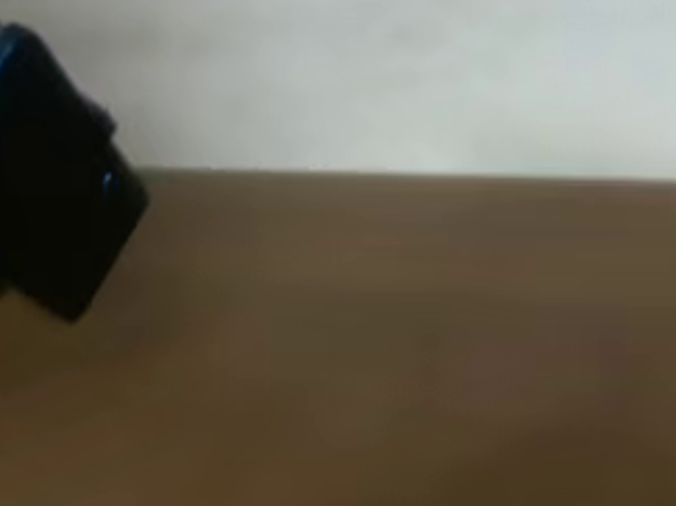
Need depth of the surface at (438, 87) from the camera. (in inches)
Looks like 27.8 in.

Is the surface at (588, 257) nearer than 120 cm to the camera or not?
yes

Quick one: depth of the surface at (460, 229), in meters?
Somewhere near 0.666 m.

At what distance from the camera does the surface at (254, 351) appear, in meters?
It's 0.606 m away.

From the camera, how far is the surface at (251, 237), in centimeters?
Somewhere near 75.3 cm.

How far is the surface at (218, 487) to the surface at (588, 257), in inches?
That's roughly 10.8 in.

